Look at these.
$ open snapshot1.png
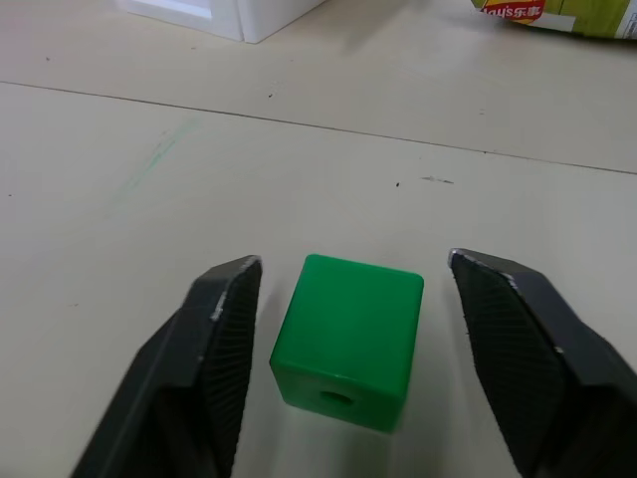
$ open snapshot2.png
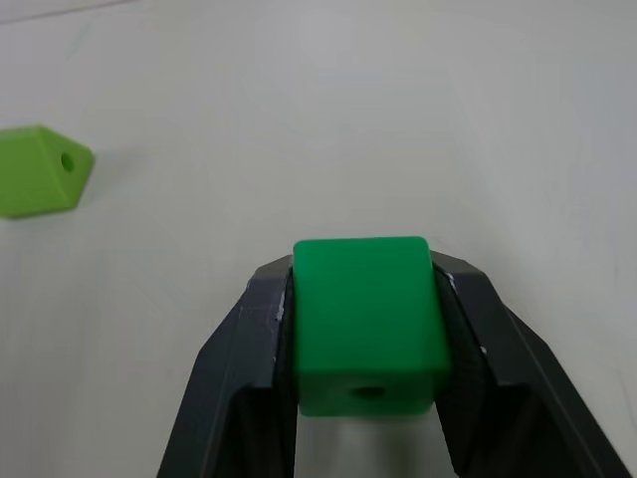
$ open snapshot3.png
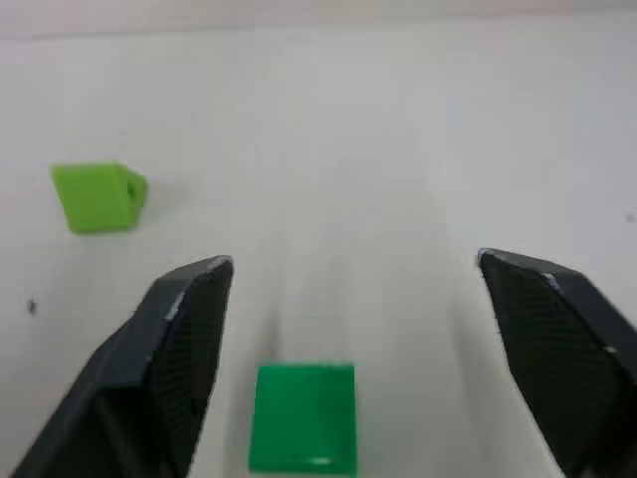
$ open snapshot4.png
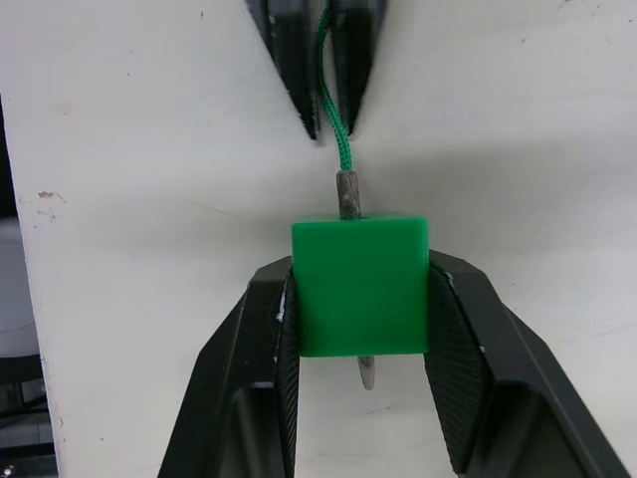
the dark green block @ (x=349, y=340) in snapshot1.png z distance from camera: 0.083 metres
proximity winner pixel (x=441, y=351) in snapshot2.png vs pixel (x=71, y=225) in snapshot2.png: Pixel (x=441, y=351) in snapshot2.png
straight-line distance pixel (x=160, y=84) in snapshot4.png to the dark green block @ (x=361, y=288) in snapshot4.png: 0.079 metres
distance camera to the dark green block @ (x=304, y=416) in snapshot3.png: 0.108 metres
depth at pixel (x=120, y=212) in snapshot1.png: 0.150 metres
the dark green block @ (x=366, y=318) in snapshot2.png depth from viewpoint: 0.072 metres
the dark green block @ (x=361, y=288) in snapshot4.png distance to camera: 0.079 metres
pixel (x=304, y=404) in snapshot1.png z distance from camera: 0.095 metres
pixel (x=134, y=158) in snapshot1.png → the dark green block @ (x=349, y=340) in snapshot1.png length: 0.137 metres
